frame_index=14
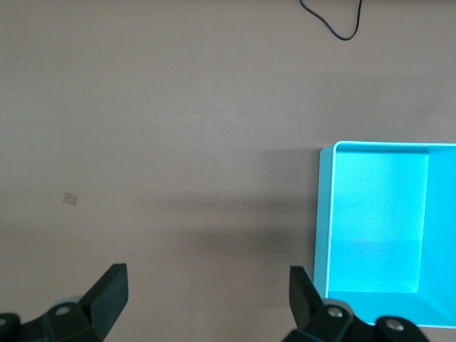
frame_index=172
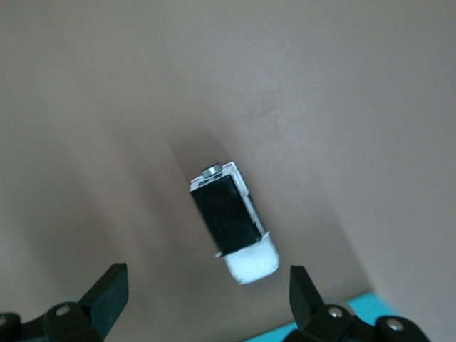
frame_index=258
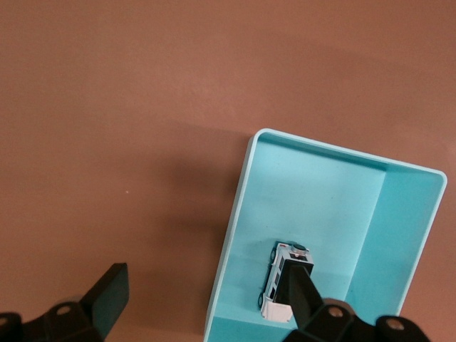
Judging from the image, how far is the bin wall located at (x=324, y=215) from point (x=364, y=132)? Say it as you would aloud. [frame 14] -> nineteen centimetres
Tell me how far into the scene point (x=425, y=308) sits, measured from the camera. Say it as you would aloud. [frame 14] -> fifty-two centimetres
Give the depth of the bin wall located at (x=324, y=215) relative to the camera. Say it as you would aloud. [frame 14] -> fifty-one centimetres
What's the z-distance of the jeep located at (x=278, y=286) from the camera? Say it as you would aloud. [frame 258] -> thirty-nine centimetres
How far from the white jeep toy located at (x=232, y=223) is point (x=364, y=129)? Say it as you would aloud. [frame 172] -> seventeen centimetres
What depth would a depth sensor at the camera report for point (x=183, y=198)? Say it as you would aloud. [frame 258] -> forty-two centimetres
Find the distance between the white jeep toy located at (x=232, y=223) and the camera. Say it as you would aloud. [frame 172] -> twenty-five centimetres
